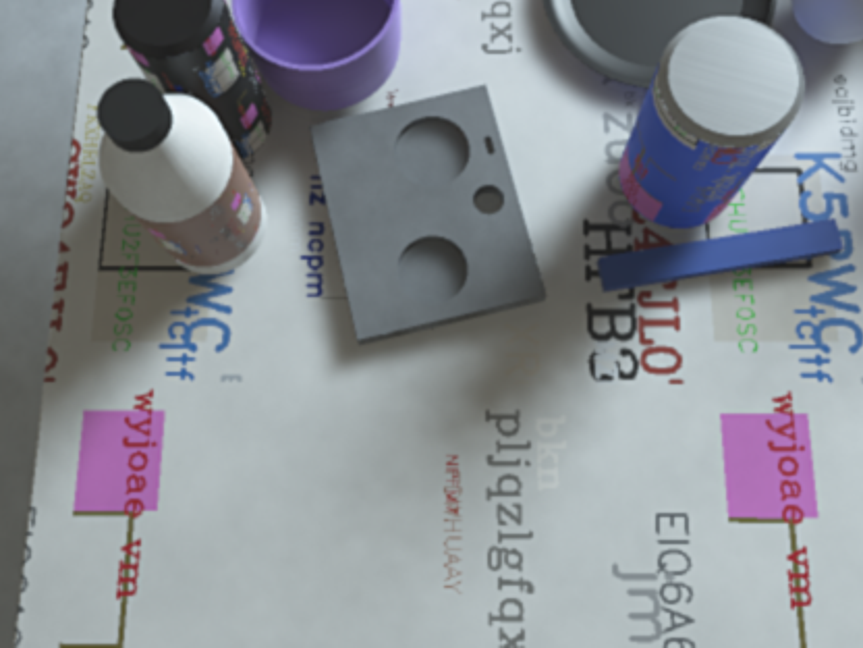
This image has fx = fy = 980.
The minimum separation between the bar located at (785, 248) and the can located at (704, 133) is 0.9 cm.
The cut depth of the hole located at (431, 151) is 0.7 cm.
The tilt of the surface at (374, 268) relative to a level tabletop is 0°.
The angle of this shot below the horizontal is 77°.
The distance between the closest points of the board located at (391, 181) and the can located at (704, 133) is 5.9 cm.
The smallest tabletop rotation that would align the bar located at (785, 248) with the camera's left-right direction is 9°.
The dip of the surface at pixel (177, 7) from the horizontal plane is 0°.
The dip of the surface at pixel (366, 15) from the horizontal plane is 0°.
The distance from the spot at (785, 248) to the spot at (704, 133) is 13.1 cm.
